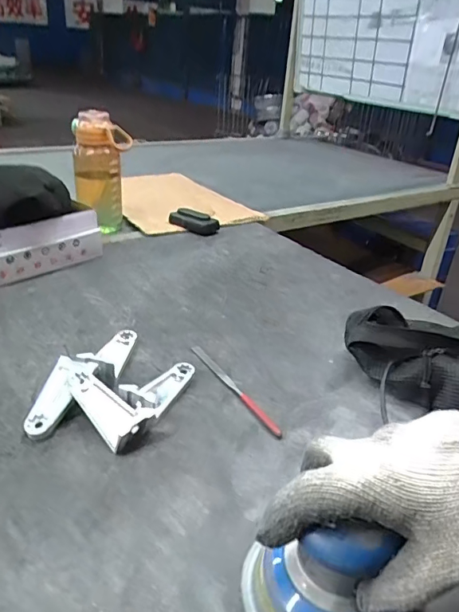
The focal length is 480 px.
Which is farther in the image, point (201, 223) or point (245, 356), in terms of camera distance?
point (201, 223)

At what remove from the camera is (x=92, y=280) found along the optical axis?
73.2 cm

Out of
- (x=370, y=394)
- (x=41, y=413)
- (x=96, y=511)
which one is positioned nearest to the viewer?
(x=96, y=511)

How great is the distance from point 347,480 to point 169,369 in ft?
1.03

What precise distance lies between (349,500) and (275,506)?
0.05 meters

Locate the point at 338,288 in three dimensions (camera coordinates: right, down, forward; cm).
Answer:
(17.7, -2.9, 77.5)

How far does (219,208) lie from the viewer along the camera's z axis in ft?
3.57

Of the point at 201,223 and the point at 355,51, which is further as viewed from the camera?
the point at 355,51

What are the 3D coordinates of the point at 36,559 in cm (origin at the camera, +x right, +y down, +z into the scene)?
(-14.0, 18.3, 34.4)

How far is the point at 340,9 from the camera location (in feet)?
5.20

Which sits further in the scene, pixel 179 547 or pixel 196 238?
pixel 196 238

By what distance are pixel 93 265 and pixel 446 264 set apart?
1.64 metres

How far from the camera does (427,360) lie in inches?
20.56

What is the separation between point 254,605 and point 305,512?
102mm

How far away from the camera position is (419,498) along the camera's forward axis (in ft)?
0.86

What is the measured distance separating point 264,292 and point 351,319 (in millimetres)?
189

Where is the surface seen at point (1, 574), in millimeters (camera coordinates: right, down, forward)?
(-159, 187, 332)

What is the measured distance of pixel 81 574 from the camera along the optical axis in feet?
1.10

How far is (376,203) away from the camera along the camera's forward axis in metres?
1.33

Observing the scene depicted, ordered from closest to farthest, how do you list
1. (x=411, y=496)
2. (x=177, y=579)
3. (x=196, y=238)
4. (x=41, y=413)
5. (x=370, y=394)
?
(x=411, y=496), (x=177, y=579), (x=41, y=413), (x=370, y=394), (x=196, y=238)

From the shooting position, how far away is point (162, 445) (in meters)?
0.45

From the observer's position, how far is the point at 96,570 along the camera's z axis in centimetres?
33.9

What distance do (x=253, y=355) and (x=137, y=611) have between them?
1.071 feet
